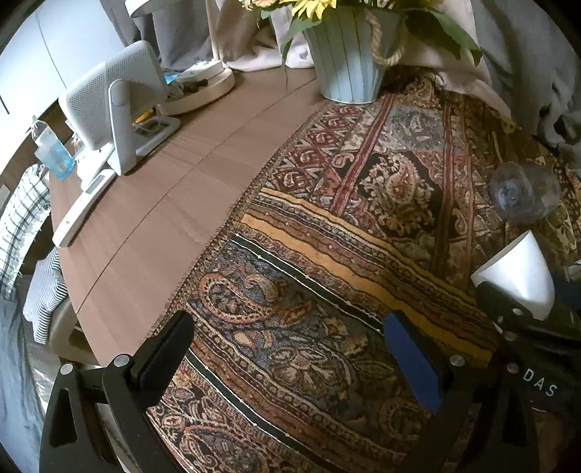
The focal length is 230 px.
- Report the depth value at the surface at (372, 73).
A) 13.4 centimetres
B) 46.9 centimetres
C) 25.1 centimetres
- C
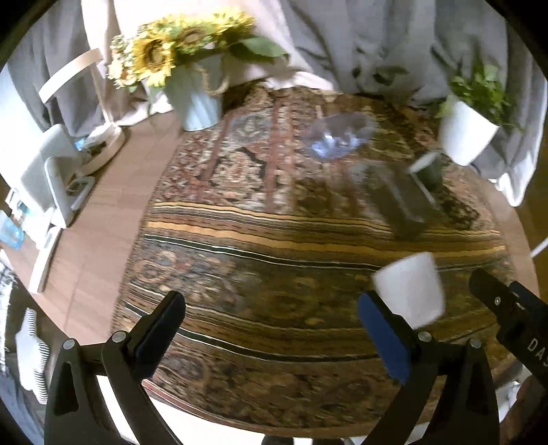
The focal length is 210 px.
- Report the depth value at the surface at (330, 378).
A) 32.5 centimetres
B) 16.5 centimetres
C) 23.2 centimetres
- B
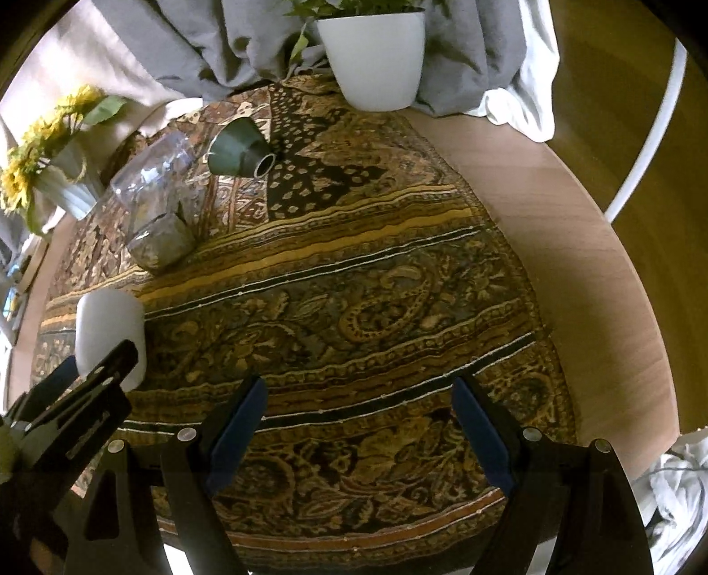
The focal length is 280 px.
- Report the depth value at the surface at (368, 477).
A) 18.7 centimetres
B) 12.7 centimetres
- B
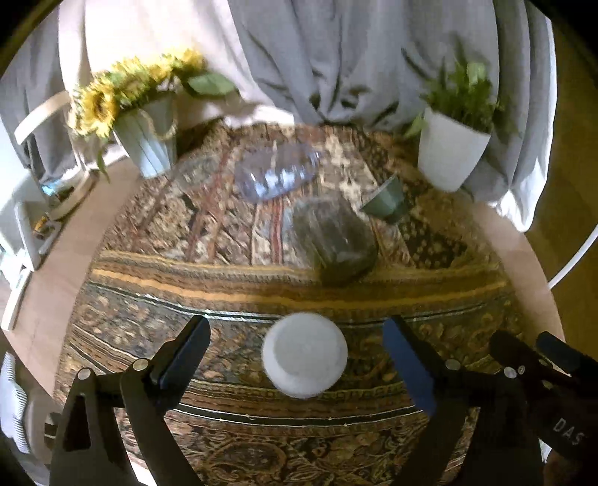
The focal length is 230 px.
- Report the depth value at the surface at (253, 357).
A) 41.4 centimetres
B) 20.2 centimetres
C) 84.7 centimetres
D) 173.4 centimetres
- B
